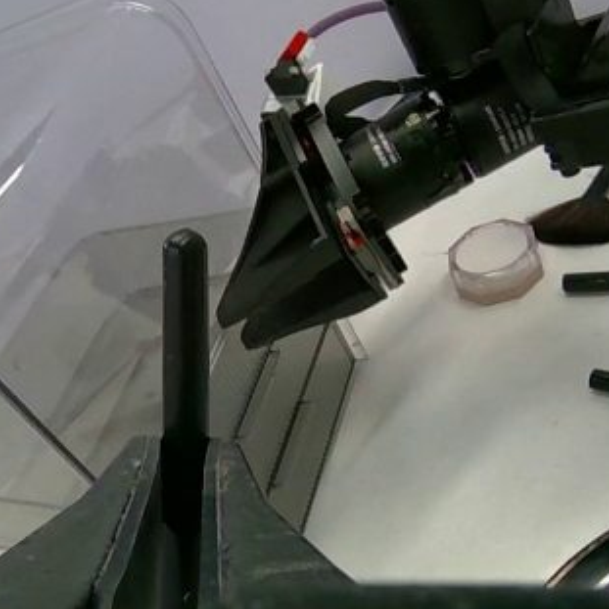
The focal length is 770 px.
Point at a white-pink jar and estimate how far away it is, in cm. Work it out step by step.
Location: (494, 255)
Endpoints: (449, 272), (539, 253)
Apparent size = sqrt((539 - 449)^2 + (272 - 253)^2) = 92 px
Actual size: about 6.5 cm
Distance = focal length * actual size / apparent size = 770 * 6.5 / 92 = 54.4 cm
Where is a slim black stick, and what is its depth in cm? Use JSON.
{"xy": [183, 365], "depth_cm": 13.9}
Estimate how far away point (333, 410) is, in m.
0.576
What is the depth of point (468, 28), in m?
0.349
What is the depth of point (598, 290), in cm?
53.1
